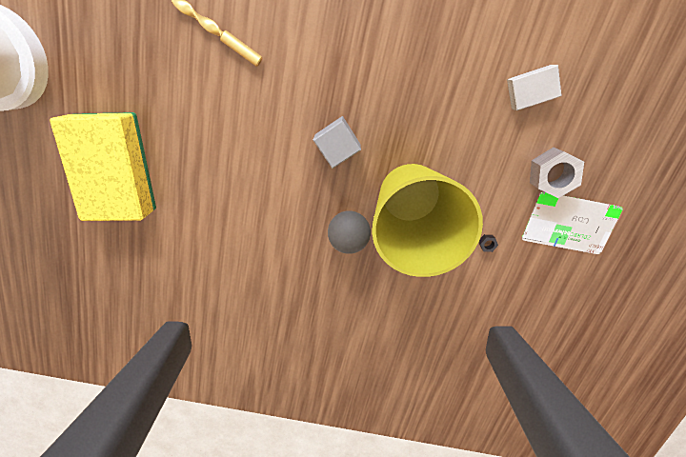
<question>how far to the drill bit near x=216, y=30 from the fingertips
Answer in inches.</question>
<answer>The drill bit near x=216, y=30 is 12.8 inches away.</answer>
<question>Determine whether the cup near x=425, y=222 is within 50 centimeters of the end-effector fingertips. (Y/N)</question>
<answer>Y.</answer>
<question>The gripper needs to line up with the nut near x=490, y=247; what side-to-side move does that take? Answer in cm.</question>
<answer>I'd say 15.7 centimeters to the right.</answer>
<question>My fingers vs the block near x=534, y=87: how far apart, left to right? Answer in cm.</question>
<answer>Estimate: 16.8 centimeters to the right.</answer>
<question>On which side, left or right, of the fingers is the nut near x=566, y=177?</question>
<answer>Hmm, right.</answer>
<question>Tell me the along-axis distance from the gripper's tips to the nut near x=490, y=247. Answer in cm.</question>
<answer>29.3 centimeters forward.</answer>
